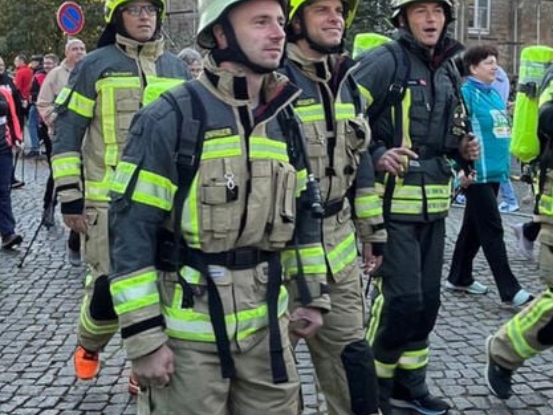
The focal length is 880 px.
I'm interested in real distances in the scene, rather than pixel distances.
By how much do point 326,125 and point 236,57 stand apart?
1.06 metres

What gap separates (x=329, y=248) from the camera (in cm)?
409

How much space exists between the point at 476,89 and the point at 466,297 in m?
2.02

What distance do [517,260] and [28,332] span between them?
16.2 ft

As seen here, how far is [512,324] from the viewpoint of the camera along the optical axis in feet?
16.4

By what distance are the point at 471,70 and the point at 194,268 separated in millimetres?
6561

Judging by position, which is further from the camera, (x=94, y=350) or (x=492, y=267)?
(x=492, y=267)

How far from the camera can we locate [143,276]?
2.87 metres

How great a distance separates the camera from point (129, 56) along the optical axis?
5704mm

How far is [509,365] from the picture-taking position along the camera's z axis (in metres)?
5.00

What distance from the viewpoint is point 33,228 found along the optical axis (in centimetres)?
1118

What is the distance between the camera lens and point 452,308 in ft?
23.9

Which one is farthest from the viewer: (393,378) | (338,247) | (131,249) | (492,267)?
(492,267)

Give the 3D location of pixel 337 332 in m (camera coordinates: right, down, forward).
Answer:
(0.26, 0.54, 3.78)

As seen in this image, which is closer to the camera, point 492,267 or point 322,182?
point 322,182

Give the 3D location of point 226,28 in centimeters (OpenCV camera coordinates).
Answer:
(-17, -62, 311)

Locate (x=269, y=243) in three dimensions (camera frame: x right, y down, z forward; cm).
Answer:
(-2, 12, 305)

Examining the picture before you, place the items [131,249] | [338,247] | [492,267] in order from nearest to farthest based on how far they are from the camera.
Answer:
[131,249]
[338,247]
[492,267]

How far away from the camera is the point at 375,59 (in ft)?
15.1

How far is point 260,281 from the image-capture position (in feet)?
9.95

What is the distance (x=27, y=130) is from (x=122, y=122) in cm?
1442

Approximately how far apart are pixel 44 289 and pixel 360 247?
4004 mm
